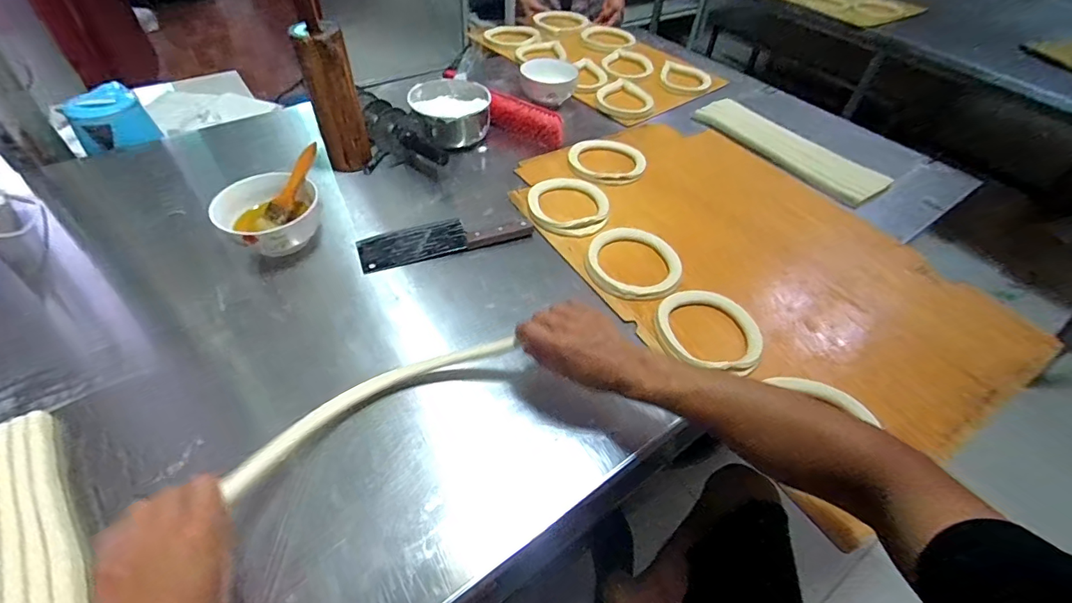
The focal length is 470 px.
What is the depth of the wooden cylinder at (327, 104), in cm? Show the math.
Opposite edges: (303, 21), (351, 172)
Real size parallel to the image plane ≈ 28.0 cm
Size in pixels = √((351 - 303)² + (172 - 21)²) = 158 px
Distance = focal length × real size / size in pixels = 470 × 28.0 / 158 = 83.3 cm
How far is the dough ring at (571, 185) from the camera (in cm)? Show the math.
Opposite edges: (527, 206), (609, 206)
Real size parallel to the image plane ≈ 14.7 cm
Size in pixels = 609 - 527 = 82 px
Distance = focal length × real size / size in pixels = 470 × 14.7 / 82 = 84.3 cm
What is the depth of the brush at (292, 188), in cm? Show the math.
Opposite edges: (316, 143), (268, 218)
Real size parallel to the image plane ≈ 14.3 cm
Size in pixels = √((316 - 268)² + (218 - 143)²) = 89 px
Distance = focal length × real size / size in pixels = 470 × 14.3 / 89 = 75.5 cm
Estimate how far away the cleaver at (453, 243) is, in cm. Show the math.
Opposite edges: (359, 259), (527, 221)
Real size parallel to the image plane ≈ 28.7 cm
Size in pixels = √((527 - 359)² + (259 - 221)²) = 172 px
Distance = focal length × real size / size in pixels = 470 × 28.7 / 172 = 78.4 cm
